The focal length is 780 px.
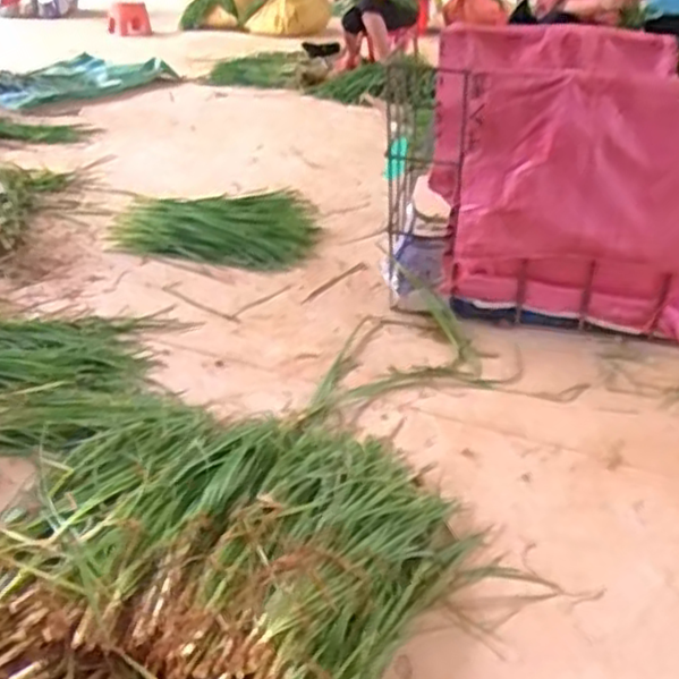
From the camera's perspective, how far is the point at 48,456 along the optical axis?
1.26m

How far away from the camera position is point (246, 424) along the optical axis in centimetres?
133.6

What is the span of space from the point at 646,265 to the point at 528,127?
15.46 inches

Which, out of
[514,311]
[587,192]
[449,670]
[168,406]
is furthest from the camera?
[514,311]

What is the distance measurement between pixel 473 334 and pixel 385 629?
2.793 feet

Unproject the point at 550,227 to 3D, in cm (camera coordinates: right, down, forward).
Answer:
(43.4, -23.3, 162.6)

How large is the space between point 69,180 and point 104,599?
188.4cm

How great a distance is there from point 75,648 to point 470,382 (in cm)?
92.5

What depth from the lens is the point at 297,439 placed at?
4.277ft

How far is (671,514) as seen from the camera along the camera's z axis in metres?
1.25

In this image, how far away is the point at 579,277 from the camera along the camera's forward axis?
1.69 meters

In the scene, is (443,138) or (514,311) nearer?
(514,311)

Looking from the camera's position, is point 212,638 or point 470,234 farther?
point 470,234

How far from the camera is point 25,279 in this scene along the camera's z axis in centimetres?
189.3

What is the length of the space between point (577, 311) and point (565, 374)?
216 mm

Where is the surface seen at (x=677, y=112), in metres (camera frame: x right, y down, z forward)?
(0.634, -0.428, 1.490)

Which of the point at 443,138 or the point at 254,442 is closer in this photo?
the point at 254,442

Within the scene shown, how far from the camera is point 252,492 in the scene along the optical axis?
109.6 centimetres

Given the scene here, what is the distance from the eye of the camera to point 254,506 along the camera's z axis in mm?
1066

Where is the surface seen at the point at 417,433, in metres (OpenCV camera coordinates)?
(0.139, 0.168, 1.409)

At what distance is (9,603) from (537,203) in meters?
1.21

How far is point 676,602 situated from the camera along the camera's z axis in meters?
1.09

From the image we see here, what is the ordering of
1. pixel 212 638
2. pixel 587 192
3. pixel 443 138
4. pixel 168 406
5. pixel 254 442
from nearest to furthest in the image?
pixel 212 638 < pixel 254 442 < pixel 168 406 < pixel 587 192 < pixel 443 138
